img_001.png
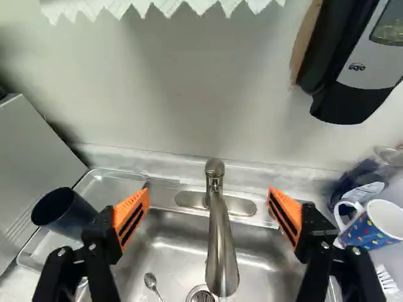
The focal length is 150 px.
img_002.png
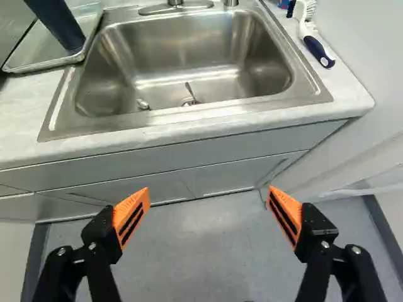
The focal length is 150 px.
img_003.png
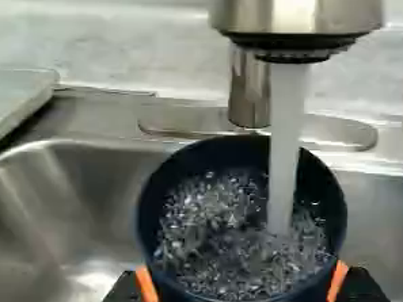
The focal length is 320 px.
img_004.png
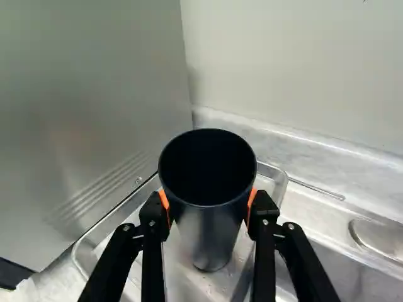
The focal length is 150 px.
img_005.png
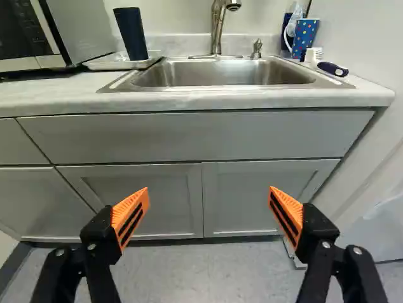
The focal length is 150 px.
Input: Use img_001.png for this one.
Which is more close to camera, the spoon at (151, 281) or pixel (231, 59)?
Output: pixel (231, 59)
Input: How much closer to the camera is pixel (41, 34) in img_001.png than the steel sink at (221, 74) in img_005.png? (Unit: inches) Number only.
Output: 17.2
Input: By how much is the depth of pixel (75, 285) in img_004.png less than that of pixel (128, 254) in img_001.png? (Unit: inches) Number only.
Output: 11.3
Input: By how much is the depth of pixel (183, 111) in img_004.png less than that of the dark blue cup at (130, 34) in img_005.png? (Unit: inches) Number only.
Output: 9.1
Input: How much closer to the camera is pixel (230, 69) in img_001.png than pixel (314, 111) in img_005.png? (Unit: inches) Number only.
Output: 2.7
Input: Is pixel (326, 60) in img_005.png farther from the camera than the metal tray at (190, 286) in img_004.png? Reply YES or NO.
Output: YES
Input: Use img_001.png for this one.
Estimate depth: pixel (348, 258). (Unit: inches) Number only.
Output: 3.8
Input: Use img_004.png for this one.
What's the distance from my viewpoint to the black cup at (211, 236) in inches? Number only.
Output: 4.8
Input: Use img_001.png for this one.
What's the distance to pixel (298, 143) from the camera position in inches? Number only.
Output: 15.7
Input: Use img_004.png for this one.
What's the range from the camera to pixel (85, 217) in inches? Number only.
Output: 8.5
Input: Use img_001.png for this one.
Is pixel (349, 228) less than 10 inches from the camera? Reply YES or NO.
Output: NO
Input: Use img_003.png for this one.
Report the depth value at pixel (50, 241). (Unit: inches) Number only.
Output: 16.8
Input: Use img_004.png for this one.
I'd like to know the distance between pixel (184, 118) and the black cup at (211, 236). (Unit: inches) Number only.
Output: 10.7
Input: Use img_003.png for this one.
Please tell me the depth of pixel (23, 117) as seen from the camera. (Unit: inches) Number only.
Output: 15.7
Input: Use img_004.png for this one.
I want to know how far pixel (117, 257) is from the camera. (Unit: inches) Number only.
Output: 3.8
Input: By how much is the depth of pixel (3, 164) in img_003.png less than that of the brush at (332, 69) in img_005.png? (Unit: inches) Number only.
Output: 3.8
